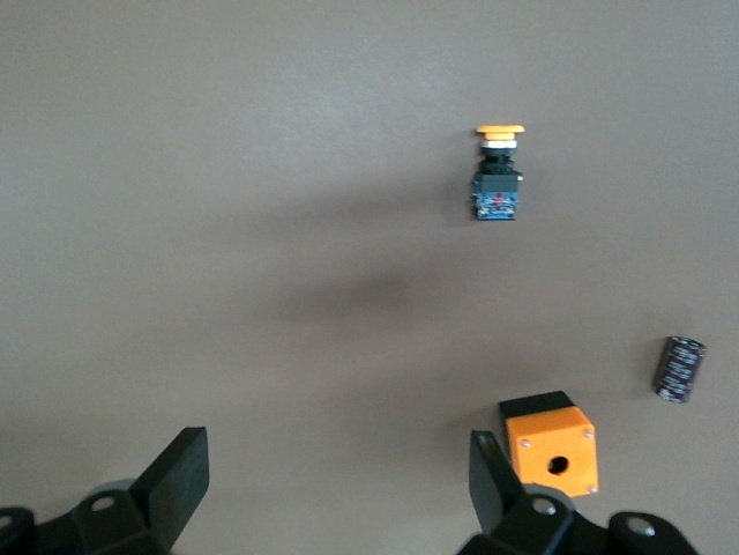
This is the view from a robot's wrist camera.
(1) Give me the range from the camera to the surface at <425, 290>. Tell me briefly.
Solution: That's 43.8 cm.
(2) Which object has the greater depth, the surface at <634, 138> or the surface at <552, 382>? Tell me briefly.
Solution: That's the surface at <552, 382>.
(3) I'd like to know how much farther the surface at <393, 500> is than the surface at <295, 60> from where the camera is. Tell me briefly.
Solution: That's about 13.0 cm.
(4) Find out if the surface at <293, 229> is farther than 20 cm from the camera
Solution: Yes
